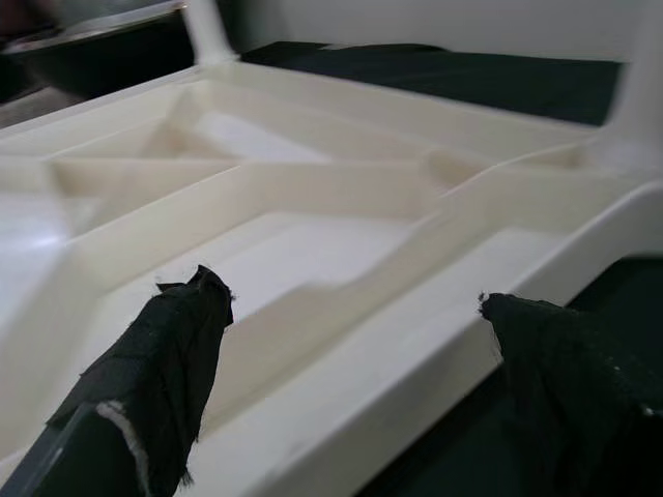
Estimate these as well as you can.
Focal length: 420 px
Estimate depth: the point at (180, 293).
[a] 8 cm [b] 14 cm
Answer: a
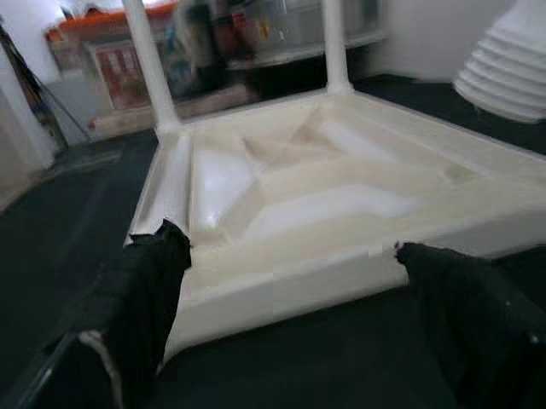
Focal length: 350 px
Estimate depth: the point at (165, 109).
[a] 59 cm [b] 99 cm
Answer: a
